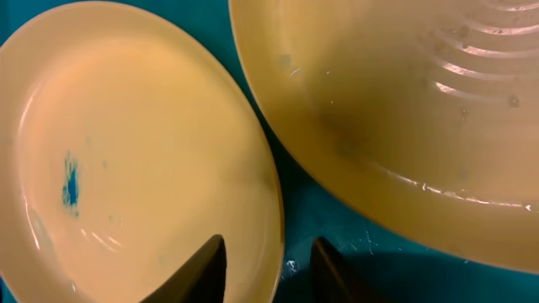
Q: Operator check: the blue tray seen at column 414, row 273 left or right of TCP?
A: right
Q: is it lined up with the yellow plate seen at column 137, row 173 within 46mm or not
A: no
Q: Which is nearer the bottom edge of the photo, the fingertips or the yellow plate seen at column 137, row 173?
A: the fingertips
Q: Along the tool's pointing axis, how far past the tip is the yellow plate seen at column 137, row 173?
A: roughly 59mm
